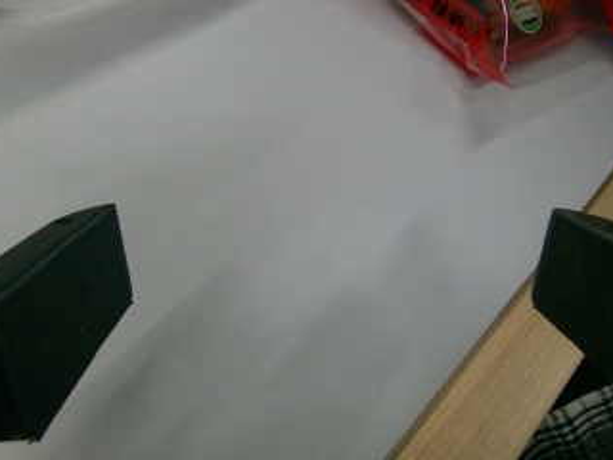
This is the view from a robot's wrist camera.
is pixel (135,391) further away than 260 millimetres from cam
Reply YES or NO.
NO.
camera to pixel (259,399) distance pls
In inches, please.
4.4 inches.
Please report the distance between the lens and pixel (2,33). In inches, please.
6.5 inches.
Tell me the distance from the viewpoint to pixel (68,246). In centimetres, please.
6.4 centimetres.
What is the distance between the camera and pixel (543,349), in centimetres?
12.6 centimetres.
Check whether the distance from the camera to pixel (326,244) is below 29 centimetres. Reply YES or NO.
YES.
